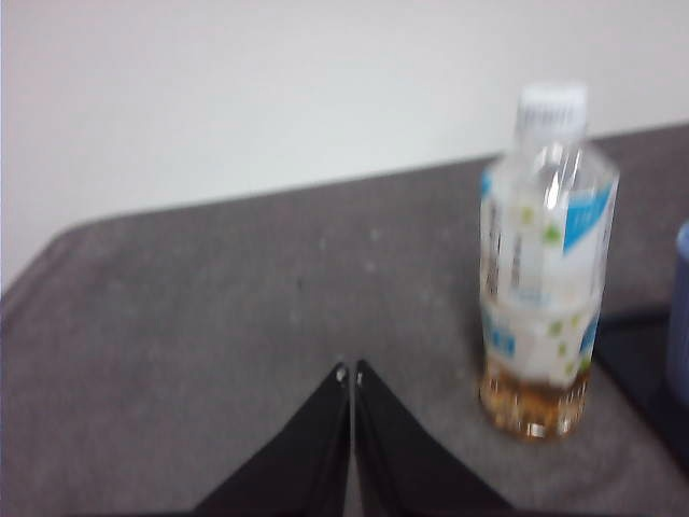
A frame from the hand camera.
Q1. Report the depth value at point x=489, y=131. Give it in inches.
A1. 28 inches

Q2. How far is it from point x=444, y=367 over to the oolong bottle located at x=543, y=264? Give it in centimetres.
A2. 16 centimetres

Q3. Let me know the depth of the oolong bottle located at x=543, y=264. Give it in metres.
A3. 0.23 metres

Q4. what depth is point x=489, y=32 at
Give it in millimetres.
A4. 646 millimetres

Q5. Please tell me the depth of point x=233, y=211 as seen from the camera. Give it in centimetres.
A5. 69 centimetres

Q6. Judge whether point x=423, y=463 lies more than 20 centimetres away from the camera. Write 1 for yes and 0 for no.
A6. 0

